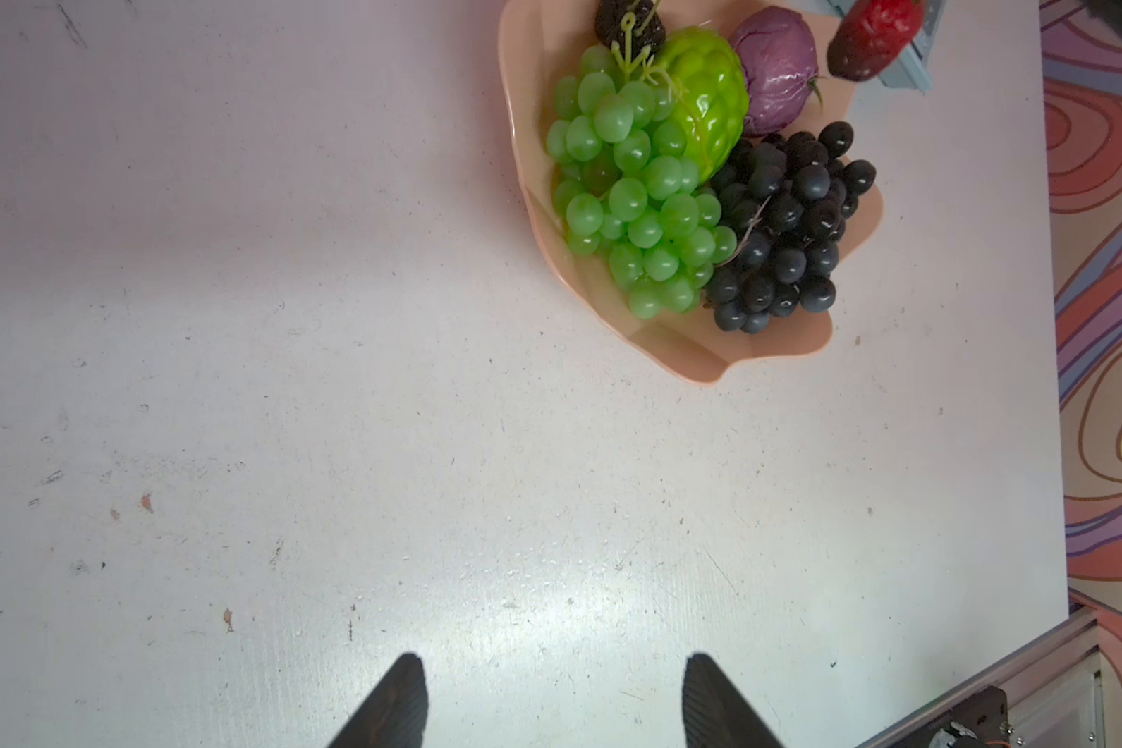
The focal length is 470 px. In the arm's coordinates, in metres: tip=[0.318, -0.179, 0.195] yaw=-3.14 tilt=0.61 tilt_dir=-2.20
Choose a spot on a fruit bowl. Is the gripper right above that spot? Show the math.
Fruit bowl: pixel (692, 358)
Spot straight below the gripper: (419, 519)
Error right in the picture ≈ 0.139 m
Error up in the picture ≈ 0.084 m
Picture right, in the arm's axes = (cos(yaw), sin(yaw)) = (cos(-3.14), sin(-3.14)) = (-1.000, -0.002)
Picture up, in the arm's axes = (-sin(yaw), cos(yaw)) = (0.002, -1.000)
Move = error right · picture right + error up · picture up = 0.139 · (-1.000, -0.002) + 0.084 · (0.002, -1.000) = (-0.139, -0.084) m
New position = tip + move = (0.318, -0.179) + (-0.139, -0.084) = (0.179, -0.263) m
Length of the move = √((-0.139)² + (-0.084)²) = 0.162 m
Lined up (within 0.02 m)? 0.162 ≥ 0.02, so no
